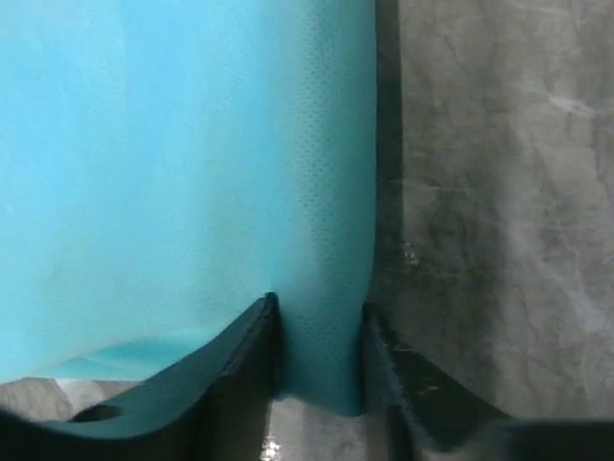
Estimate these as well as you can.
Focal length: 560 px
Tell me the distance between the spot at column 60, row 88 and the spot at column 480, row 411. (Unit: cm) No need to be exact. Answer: 16 centimeters
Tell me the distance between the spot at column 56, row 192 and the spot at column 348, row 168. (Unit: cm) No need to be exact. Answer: 10 centimeters
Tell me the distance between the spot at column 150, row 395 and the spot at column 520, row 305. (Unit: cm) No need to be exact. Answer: 10 centimeters
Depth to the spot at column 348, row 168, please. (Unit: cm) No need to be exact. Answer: 14 centimeters
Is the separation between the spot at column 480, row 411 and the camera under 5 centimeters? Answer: no
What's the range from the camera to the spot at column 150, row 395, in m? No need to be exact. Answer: 0.08 meters
